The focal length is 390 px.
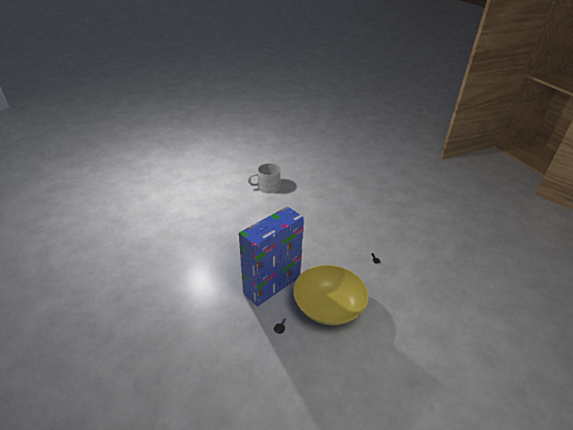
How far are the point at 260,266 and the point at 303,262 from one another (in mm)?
234

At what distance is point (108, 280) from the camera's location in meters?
1.070

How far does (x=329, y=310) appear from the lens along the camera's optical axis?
3.290 feet

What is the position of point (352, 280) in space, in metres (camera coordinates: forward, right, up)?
(1.043, 0.174, -0.174)

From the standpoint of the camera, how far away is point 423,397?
835 mm

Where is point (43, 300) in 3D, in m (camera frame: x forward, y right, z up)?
(1.014, -0.626, -0.220)

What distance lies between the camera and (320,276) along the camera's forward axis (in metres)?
1.063

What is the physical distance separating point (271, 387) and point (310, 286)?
28.8 centimetres

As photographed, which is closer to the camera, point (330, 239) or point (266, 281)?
point (266, 281)

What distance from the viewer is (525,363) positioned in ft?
2.960

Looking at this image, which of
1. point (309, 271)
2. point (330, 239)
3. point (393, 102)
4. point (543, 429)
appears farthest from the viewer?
point (393, 102)

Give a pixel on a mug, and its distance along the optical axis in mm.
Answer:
[267,181], 1374 mm

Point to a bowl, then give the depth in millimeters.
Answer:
(330, 295), 1042 millimeters

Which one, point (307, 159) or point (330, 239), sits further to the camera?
point (307, 159)

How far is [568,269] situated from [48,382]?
4.505 ft

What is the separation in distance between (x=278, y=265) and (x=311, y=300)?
0.434ft

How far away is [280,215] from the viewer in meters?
0.964

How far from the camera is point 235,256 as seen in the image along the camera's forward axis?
3.783 feet

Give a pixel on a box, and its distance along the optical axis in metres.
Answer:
(271,254), 0.942 metres

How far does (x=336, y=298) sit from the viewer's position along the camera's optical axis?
103.3cm
